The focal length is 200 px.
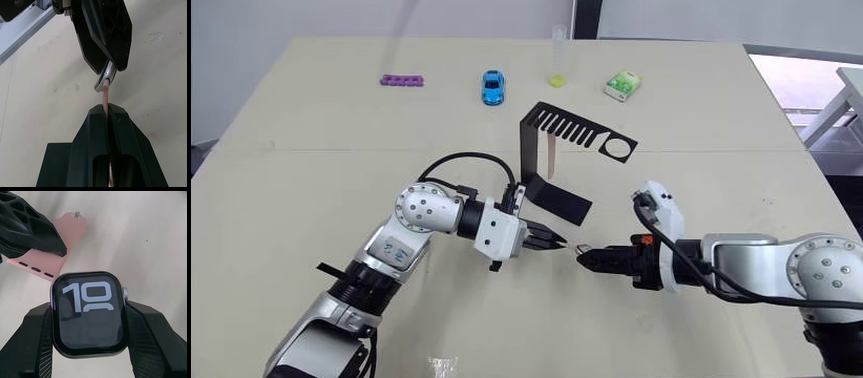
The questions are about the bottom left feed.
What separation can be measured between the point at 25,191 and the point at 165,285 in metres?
0.23

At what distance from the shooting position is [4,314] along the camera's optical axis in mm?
263

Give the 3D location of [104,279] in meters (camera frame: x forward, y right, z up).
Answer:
(0.102, 0.005, 0.002)

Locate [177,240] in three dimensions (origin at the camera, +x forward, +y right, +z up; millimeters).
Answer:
(156, 60, 32)

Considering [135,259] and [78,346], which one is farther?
[135,259]

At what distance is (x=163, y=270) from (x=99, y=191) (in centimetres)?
10.3

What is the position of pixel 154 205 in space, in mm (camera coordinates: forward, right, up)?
(170, 48, 63)

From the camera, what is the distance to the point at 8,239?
0.11 meters

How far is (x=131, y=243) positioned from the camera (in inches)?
6.91

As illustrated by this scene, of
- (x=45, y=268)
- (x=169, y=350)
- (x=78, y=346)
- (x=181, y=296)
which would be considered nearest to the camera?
(x=169, y=350)

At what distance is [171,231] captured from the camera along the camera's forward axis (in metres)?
0.16

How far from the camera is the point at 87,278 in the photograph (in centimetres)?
10.2

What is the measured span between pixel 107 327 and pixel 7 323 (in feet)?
0.67

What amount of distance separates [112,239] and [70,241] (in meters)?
0.07

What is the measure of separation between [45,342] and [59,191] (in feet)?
0.70

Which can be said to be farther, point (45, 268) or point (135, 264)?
point (135, 264)

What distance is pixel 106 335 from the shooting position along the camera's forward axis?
93 millimetres

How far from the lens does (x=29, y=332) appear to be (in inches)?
2.67

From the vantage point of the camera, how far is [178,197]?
0.527 feet

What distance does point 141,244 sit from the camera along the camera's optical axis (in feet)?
0.56

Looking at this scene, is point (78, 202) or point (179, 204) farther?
point (78, 202)

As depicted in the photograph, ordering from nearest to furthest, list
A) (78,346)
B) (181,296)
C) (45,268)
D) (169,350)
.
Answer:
(169,350)
(78,346)
(45,268)
(181,296)

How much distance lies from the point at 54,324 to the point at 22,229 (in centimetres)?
5.5
